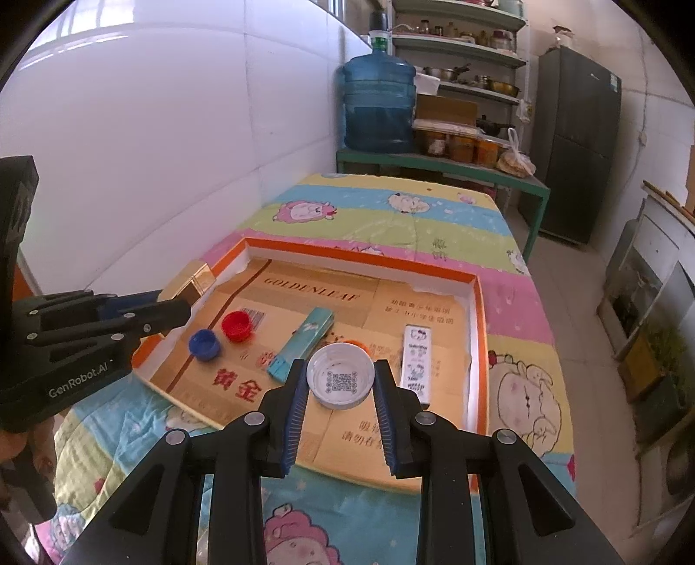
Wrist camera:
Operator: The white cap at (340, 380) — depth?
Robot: Roughly 115 millimetres
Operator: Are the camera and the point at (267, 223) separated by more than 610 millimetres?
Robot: No
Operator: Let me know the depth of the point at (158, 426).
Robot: Roughly 173 millimetres
